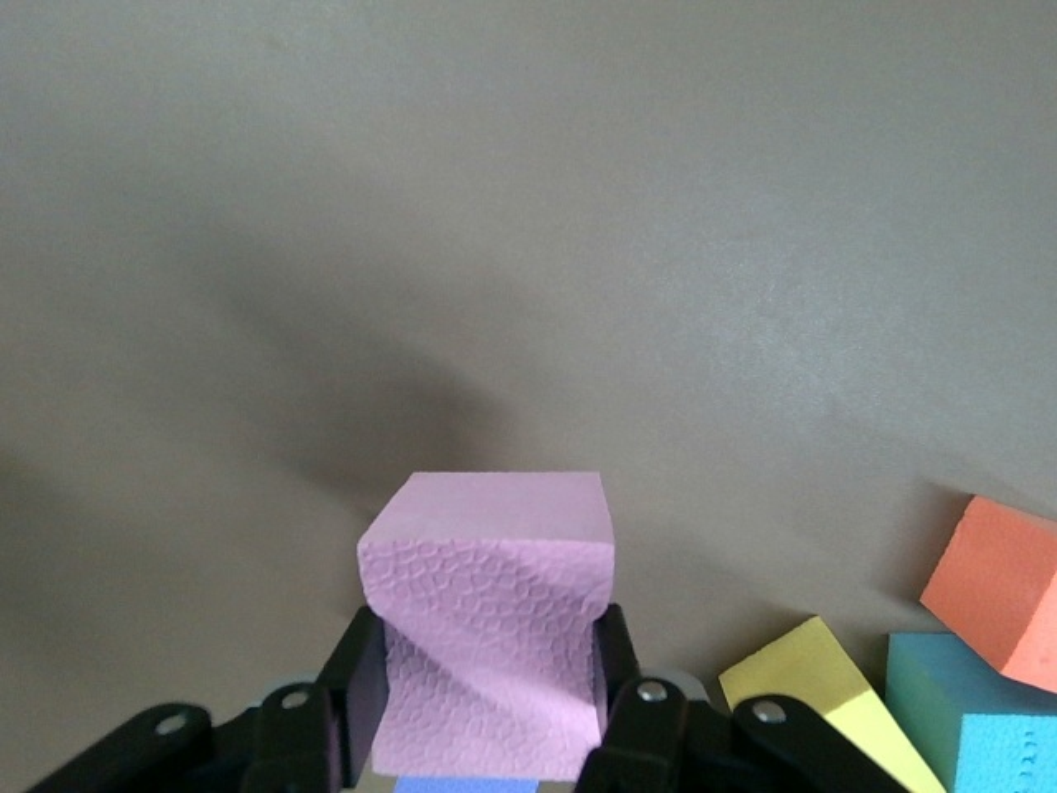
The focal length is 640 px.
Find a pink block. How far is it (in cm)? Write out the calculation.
Position in the image: (486, 569)
Edge pixels: (387, 626), (590, 626)
Size in pixels = 590 - 387 = 203 px
Actual size ≈ 4.6 cm
Depth = focal length * actual size / size in pixels = 640 * 4.6 / 203 = 14.5 cm
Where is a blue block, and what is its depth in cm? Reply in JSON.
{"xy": [981, 726], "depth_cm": 25.5}
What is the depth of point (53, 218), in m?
0.299
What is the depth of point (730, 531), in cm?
30.8
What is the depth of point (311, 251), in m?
0.295
